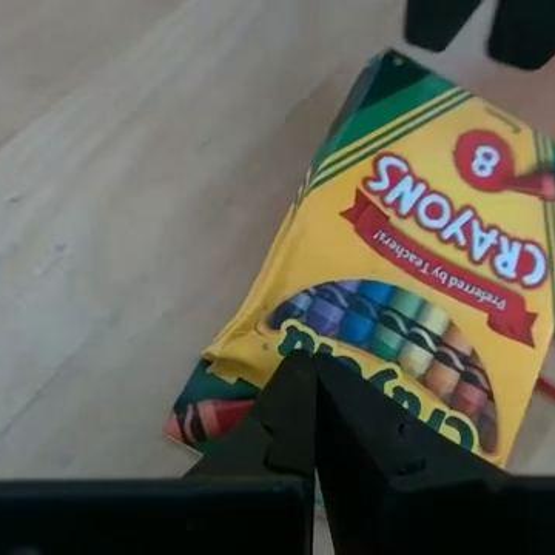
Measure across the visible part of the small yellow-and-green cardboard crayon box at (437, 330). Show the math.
Physical size ~ 5.8 cm
Opposite edges: (276, 238), (534, 385)
Size in the image = sqrt((534 - 276)**2 + (385 - 238)**2) = 297 px
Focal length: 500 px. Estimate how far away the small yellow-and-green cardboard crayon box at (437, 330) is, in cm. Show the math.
Depth = focal length * physical size / size in the image = 500 * 5.8 / 297 = 9.8 cm
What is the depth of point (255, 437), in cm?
6.8
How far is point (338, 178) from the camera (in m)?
0.10
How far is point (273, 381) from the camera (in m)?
0.09
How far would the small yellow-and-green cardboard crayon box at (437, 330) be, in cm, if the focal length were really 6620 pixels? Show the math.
Depth = focal length * physical size / size in the image = 6620 * 5.8 / 297 = 129.3 cm
